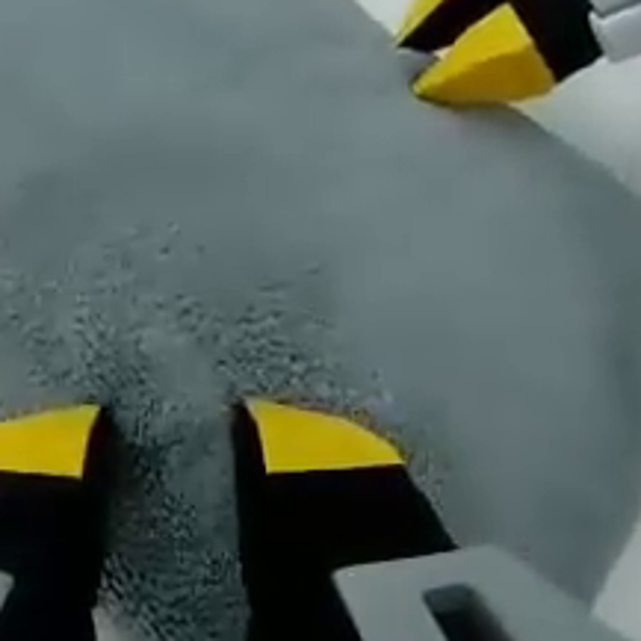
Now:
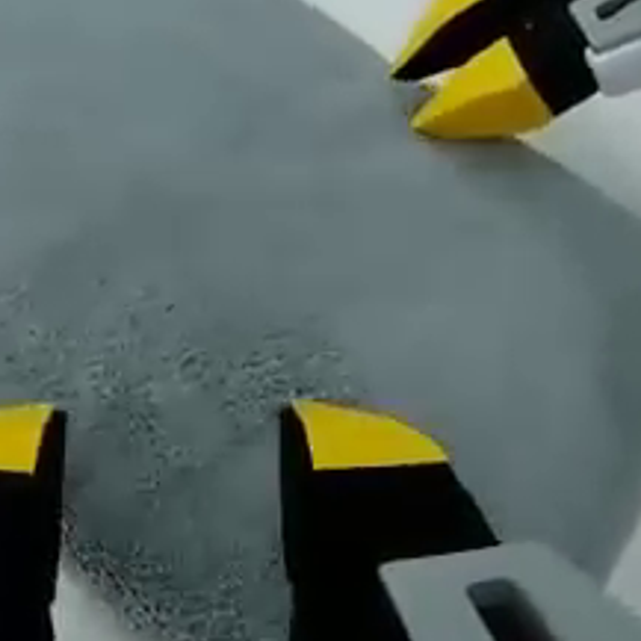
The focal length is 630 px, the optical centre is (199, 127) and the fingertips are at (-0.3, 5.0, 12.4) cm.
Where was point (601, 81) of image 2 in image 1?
[604, 45]
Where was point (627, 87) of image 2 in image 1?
[629, 53]
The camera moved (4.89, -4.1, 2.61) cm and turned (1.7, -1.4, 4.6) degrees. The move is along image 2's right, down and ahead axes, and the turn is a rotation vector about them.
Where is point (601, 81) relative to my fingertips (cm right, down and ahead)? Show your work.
Match in image 1: (604, 45)
Lens distortion: too large to triangulate
Depth ≈ 16.3 cm
Right of the camera ≈ 12.3 cm
Down from the camera ≈ -1.4 cm
Offset = (right, down, depth) − fingertips = (12.3, -1.4, 16.3) − (-0.3, 5.0, 12.4) = (12.6, -6.4, 3.9) cm
Is that point where the fingertips would close? no
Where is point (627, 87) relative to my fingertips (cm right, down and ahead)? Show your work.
Match in image 1: (629, 53)
Lens distortion: too large to triangulate
Depth ≈ 15.9 cm
Right of the camera ≈ 13.1 cm
Down from the camera ≈ -1.2 cm
Offset = (right, down, depth) − fingertips = (13.1, -1.2, 15.9) − (-0.3, 5.0, 12.4) = (13.4, -6.2, 3.5) cm
Is that point where the fingertips would close? no
